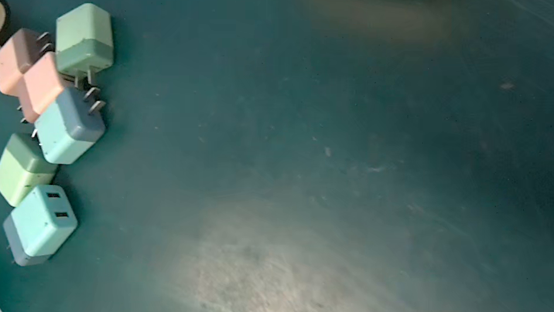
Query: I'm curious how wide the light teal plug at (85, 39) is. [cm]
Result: Maybe 4.7 cm.
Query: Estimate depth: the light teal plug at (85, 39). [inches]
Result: Looks like 12.3 in.
